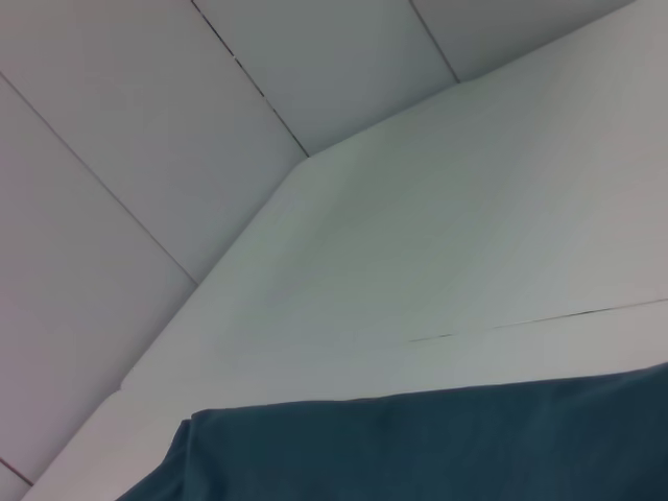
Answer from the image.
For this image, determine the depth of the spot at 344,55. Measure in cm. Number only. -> 107.4
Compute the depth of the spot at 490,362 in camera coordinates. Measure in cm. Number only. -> 45.2
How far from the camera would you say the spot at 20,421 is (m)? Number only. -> 0.853
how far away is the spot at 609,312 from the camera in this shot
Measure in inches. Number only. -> 16.5
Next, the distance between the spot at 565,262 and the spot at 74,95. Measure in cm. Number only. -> 77.7
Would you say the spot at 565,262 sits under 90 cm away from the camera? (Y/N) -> Y
